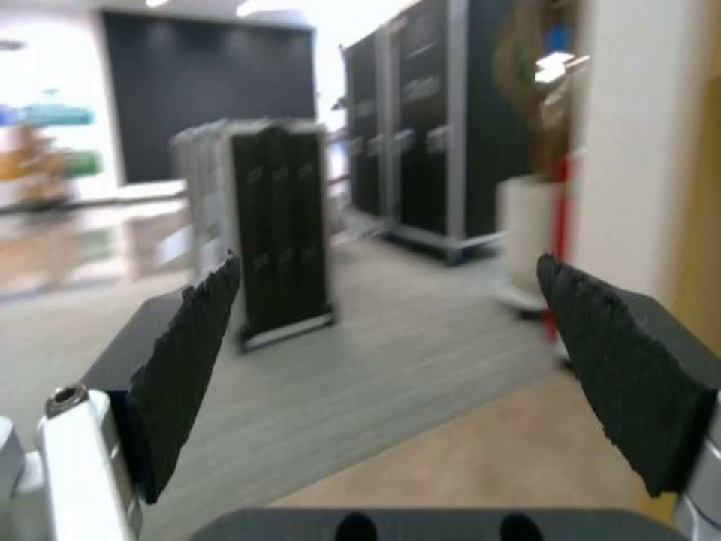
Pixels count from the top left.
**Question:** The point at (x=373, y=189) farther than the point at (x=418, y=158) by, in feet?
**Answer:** Approximately 1.8 ft.

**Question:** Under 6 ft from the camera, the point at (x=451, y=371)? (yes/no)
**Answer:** Yes.

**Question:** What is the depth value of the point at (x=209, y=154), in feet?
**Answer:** Approximately 4.9 ft.

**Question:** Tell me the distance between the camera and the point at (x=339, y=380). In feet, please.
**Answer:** Approximately 4.6 ft.

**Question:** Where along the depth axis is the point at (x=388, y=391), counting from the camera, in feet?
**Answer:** Approximately 4.3 ft.

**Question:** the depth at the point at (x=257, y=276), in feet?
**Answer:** Approximately 5.0 ft.

